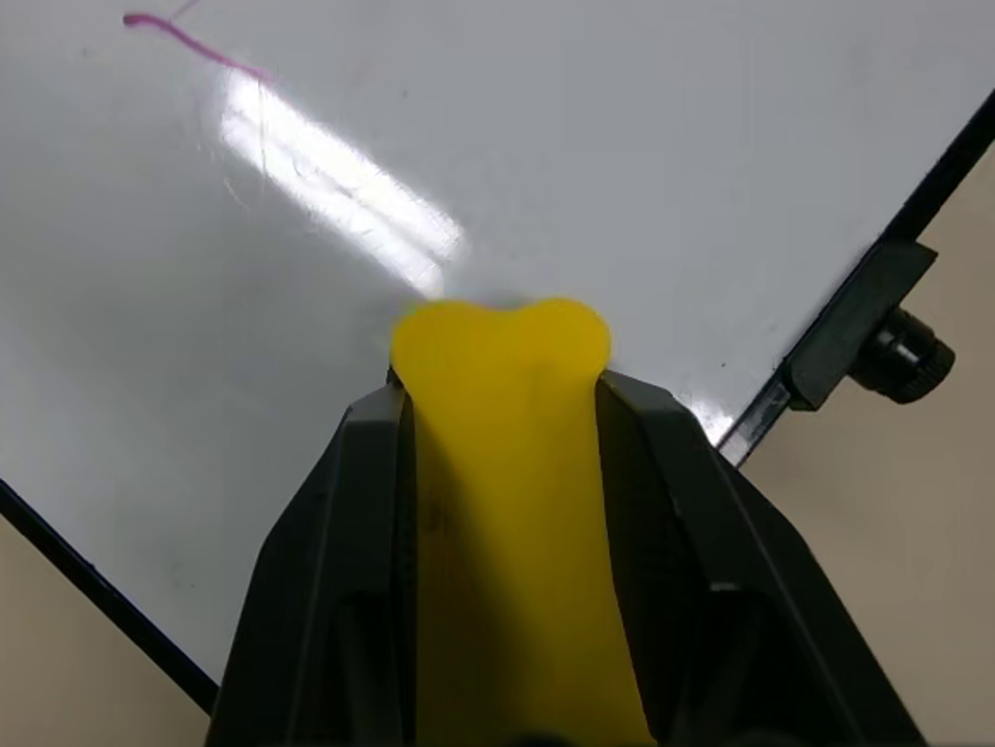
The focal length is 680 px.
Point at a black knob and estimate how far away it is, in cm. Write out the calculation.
Location: (904, 360)
Edges: (879, 391), (930, 330)
Apparent span = sqrt((930 - 879)^2 + (391 - 330)^2) = 80 px
True span ≈ 1.2 cm
Depth = focal length * true span / apparent span = 680 * 1.2 / 80 = 10.2 cm
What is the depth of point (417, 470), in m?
0.091
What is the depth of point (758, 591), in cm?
6.2
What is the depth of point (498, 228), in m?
0.117
